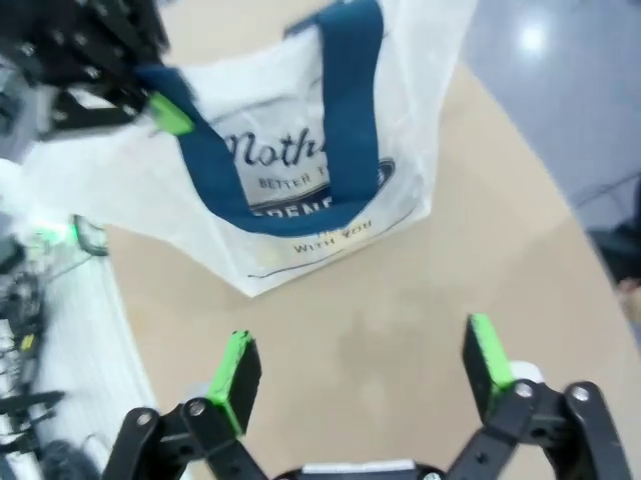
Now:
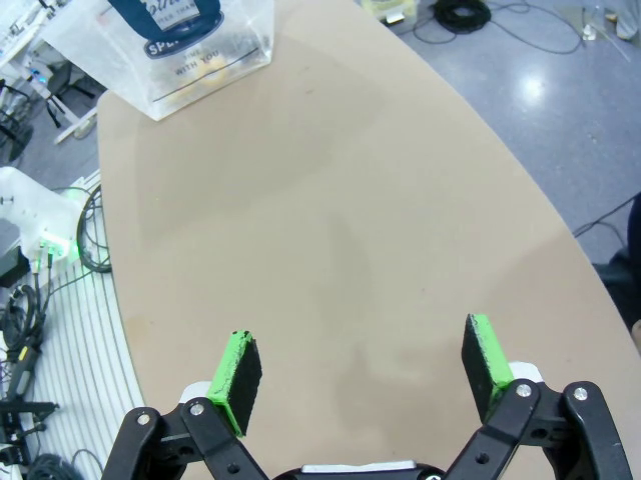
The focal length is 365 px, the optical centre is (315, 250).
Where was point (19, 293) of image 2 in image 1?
[20, 280]
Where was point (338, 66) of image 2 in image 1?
hidden
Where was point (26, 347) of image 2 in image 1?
[32, 335]
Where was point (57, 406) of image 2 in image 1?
[63, 394]
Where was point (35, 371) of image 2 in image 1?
[40, 359]
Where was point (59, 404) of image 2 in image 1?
[65, 391]
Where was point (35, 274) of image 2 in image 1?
[32, 261]
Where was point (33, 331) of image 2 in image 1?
[36, 318]
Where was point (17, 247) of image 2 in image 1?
[12, 235]
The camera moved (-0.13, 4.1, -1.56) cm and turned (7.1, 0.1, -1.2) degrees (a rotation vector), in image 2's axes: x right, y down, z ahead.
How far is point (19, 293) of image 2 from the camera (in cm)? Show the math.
Same point in image 1: (20, 280)
Lens distortion: too large to triangulate
Estimated depth ≈ 78.1 cm
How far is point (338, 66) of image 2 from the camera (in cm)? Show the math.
Same point in image 1: hidden, so can't triangulate
Estimated depth ≈ 58.4 cm
